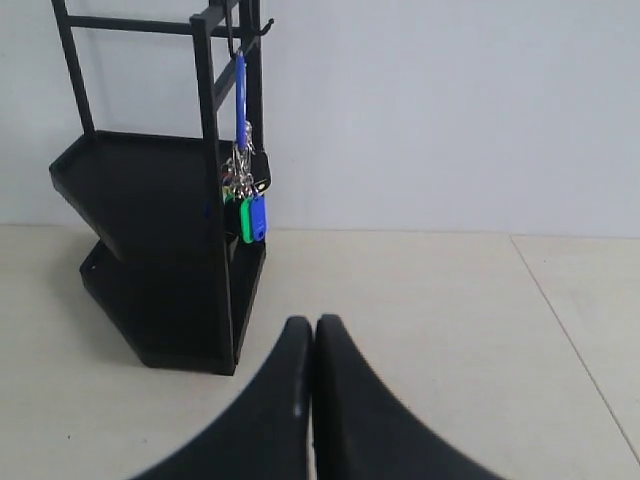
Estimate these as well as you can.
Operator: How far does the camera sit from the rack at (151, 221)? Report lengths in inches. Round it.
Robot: It's about 20 inches away.
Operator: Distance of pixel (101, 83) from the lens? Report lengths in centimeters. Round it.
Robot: Maybe 65 centimeters.
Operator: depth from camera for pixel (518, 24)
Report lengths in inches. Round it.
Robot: I'd estimate 24 inches.
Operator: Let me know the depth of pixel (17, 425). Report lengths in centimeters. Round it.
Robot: 51 centimeters from the camera.
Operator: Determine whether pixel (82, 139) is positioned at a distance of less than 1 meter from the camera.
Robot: yes
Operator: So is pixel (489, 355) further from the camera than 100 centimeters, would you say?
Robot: no
